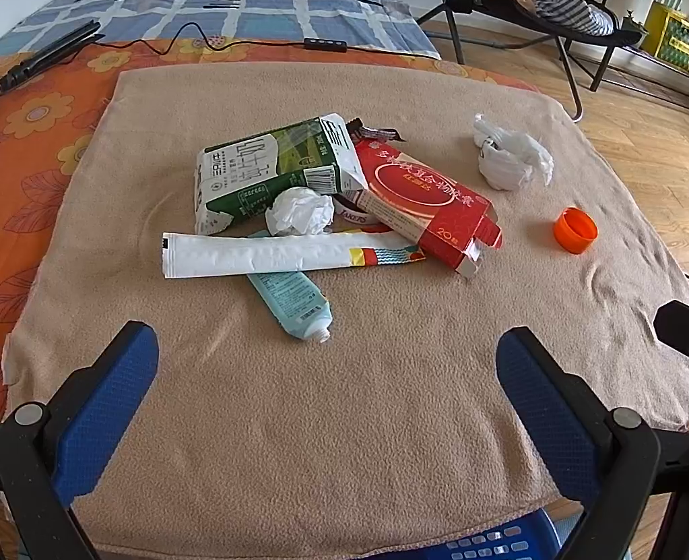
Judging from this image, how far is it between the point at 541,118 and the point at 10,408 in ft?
2.290

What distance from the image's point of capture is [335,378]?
0.880 ft

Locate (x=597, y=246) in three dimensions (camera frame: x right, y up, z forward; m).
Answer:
(0.275, 0.026, 0.391)

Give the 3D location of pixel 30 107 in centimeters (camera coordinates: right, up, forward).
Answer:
(-41.6, 20.9, 39.6)

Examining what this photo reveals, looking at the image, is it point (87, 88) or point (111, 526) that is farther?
point (87, 88)

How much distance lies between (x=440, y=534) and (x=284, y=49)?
620 millimetres

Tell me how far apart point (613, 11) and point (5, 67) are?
2311mm

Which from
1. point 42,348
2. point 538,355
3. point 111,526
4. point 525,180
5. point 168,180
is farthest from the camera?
point 525,180

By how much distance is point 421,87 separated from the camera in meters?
0.507

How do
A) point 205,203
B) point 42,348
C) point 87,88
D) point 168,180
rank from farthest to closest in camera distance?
point 87,88
point 168,180
point 205,203
point 42,348

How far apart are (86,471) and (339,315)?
23.2 cm

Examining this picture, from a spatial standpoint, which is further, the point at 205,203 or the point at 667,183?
the point at 667,183

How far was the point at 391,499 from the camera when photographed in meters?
0.228

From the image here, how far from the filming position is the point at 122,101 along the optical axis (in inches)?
15.92

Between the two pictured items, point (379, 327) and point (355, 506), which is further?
point (379, 327)

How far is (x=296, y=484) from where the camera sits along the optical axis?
0.742 ft

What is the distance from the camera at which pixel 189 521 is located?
0.200 m

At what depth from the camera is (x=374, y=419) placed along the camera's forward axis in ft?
0.843

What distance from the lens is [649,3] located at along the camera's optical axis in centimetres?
130.4

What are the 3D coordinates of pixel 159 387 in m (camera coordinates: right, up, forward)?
(-0.116, -0.072, 0.242)

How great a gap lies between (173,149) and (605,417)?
40.1cm

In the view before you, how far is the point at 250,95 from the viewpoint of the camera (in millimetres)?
440

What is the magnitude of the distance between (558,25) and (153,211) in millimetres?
1126
